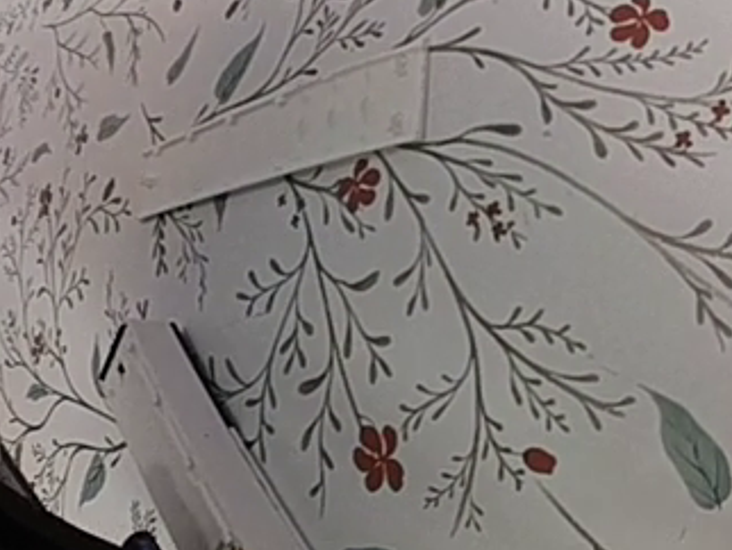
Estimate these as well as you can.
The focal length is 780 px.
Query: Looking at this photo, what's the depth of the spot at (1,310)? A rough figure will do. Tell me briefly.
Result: It's 42 centimeters away.
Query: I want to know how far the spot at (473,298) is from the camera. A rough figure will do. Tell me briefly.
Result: Maybe 18 centimeters.
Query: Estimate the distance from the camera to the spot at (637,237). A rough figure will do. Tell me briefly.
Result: Around 15 centimeters.
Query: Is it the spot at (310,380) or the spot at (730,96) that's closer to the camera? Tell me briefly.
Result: The closer one is the spot at (730,96).
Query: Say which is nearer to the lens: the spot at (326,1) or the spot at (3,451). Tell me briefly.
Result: Pretty sure it's the spot at (326,1).
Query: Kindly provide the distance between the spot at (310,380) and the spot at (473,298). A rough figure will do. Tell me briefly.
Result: It comes to 6 centimeters.
